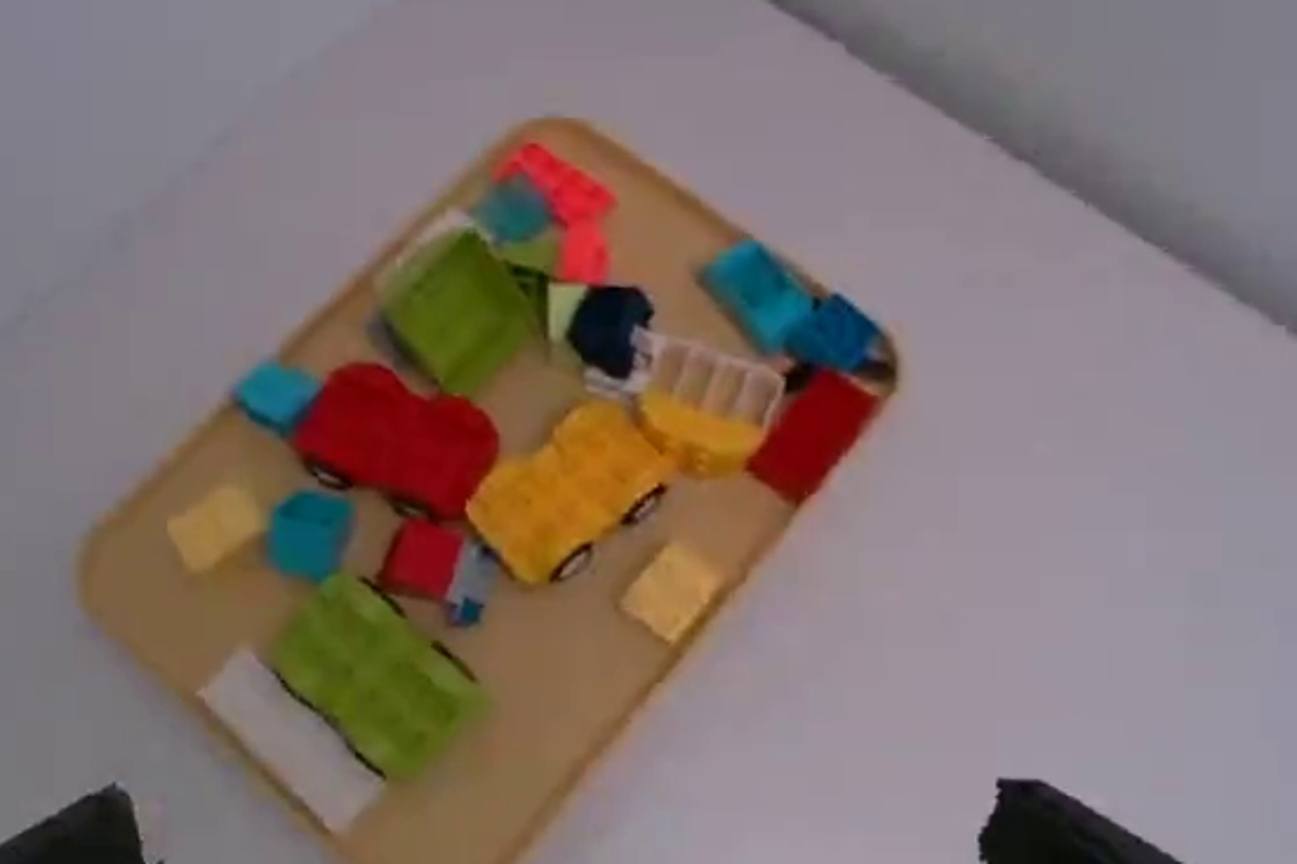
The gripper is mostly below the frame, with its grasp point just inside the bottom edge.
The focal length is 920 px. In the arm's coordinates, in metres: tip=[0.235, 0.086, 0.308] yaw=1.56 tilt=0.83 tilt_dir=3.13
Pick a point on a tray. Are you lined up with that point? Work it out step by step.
Tray: pixel (533, 754)
Going straight down, the gripper lands at: (571, 861)
Offset right in the picture ≈ -0.018 m
Offset up in the picture ≈ 0.047 m
Picture right, in the arm's axes = (cos(yaw), sin(yaw)) = (cos(1.56), sin(1.56)) = (0.011, 1.000)
Picture up, in the arm's axes = (-sin(yaw), cos(yaw)) = (-1.000, 0.011)
Move = offset right × picture right + offset up × picture up = -0.018 × (0.011, 1.000) + 0.047 × (-1.000, 0.011) = (-0.047, -0.017) m
New position = tip + move = (0.235, 0.086) + (-0.047, -0.017) = (0.188, 0.069) m
Distance to move = √((-0.047)² + (-0.017)²) = 0.050 m
Lined up (within 0.02 m)? 0.050 ≥ 0.02, so no
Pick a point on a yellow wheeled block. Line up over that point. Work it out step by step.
Yellow wheeled block: pixel (563, 497)
Going straight down, the gripper lands at: (571, 861)
Offset right in the picture ≈ -0.002 m
Offset up in the picture ≈ 0.163 m
Picture right, in the arm's axes = (cos(yaw), sin(yaw)) = (cos(1.56), sin(1.56)) = (0.011, 1.000)
Picture up, in the arm's axes = (-sin(yaw), cos(yaw)) = (-1.000, 0.011)
Move = offset right × picture right + offset up × picture up = -0.002 × (0.011, 1.000) + 0.163 × (-1.000, 0.011) = (-0.163, 0.000) m
New position = tip + move = (0.235, 0.086) + (-0.163, 0.000) = (0.072, 0.086) m
Distance to move = √((-0.163)² + 0.000²) = 0.163 m
Lined up to begin with (within 0.02 m)? 0.163 ≥ 0.02, so no
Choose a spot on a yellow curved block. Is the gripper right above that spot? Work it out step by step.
Yellow curved block: pixel (702, 434)
Going straight down, the gripper lands at: (571, 861)
Offset right in the picture ≈ 0.066 m
Offset up in the picture ≈ 0.194 m
Picture right, in the arm's axes = (cos(yaw), sin(yaw)) = (cos(1.56), sin(1.56)) = (0.011, 1.000)
Picture up, in the arm's axes = (-sin(yaw), cos(yaw)) = (-1.000, 0.011)
Move = offset right × picture right + offset up × picture up = 0.066 × (0.011, 1.000) + 0.194 × (-1.000, 0.011) = (-0.193, 0.068) m
New position = tip + move = (0.235, 0.086) + (-0.193, 0.068) = (0.042, 0.154) m
Distance to move = √((-0.193)² + 0.068²) = 0.205 m
Lined up (within 0.02 m)? 0.205 ≥ 0.02, so no
